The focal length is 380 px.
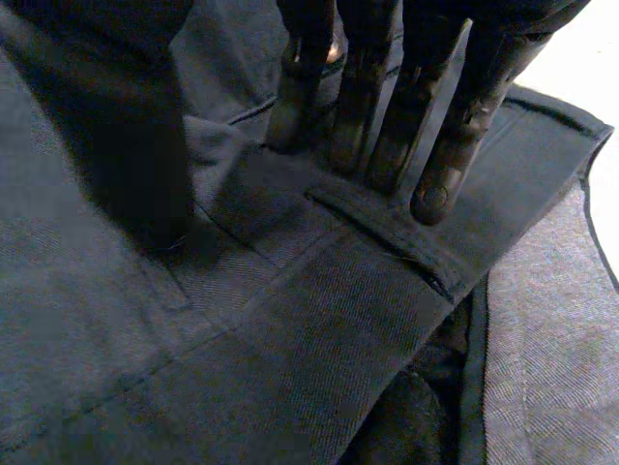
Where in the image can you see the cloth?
[291, 321]

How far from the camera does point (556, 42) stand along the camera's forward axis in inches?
19.06

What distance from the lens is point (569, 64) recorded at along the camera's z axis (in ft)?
1.585

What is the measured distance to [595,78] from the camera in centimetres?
47.2
